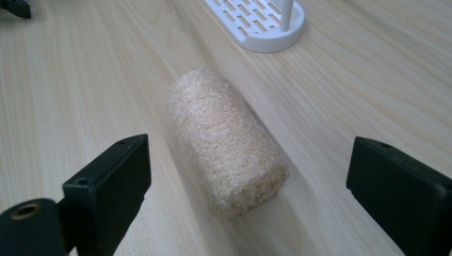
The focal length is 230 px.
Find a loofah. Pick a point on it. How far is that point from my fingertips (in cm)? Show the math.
Where the fingertips would meet: at (243, 145), depth ~ 11.2 cm
Loofah: at (227, 146), depth ~ 11.4 cm
Ahead = object depth - fingertip depth = 11.4 - 11.2 = 0.2 cm
Right of the fingertips ~ -0.8 cm
Down from the fingertips ~ 0.1 cm
Distance = sqrt(ahead**2 + right**2 + down**2) = sqrt(0.2**2 + (-0.8)**2 + 0.1**2) = 0.8 cm
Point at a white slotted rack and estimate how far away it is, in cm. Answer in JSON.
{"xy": [255, 25], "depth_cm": 22.6}
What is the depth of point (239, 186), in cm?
10.4
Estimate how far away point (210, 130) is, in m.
0.120
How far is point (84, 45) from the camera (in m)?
0.237
